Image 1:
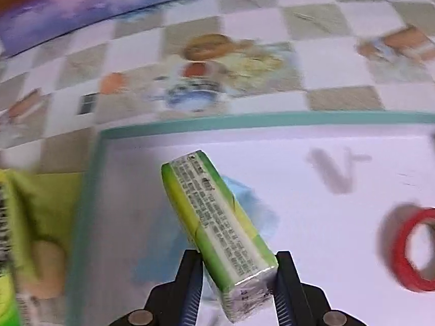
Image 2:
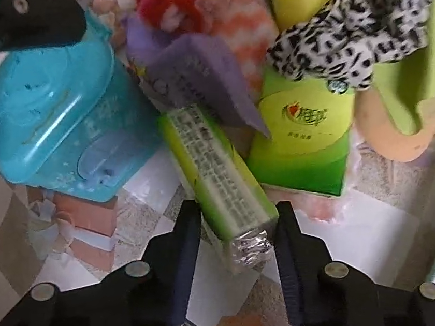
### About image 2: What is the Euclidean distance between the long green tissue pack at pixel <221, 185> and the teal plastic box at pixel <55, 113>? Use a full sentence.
The distance of the long green tissue pack at pixel <221, 185> from the teal plastic box at pixel <55, 113> is about 3in.

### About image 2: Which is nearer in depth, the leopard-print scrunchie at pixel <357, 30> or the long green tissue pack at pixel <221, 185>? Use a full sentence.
Of the long green tissue pack at pixel <221, 185> and the leopard-print scrunchie at pixel <357, 30>, the one nearer the lens is the long green tissue pack.

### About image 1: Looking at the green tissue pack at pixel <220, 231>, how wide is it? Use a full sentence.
In reality, the green tissue pack at pixel <220, 231> is 1in wide.

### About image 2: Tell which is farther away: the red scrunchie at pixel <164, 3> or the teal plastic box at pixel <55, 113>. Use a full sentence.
Of the red scrunchie at pixel <164, 3> and the teal plastic box at pixel <55, 113>, the more remote from the camera is the red scrunchie.

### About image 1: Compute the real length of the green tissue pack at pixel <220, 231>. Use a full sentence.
The span of the green tissue pack at pixel <220, 231> along its longest direction is 3in.

